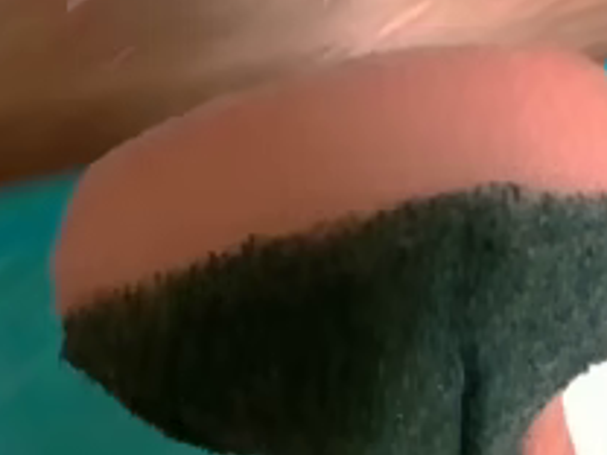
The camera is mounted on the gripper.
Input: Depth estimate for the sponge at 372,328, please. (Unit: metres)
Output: Somewhere near 0.090 m.
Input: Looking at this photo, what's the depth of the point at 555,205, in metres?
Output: It's roughly 0.092 m from the lens.
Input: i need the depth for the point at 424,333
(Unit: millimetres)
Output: 91 mm, roughly.
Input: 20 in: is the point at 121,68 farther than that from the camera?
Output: Nope
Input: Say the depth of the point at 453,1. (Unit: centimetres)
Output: Around 23.5 cm.
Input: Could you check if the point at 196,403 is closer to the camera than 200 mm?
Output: Yep
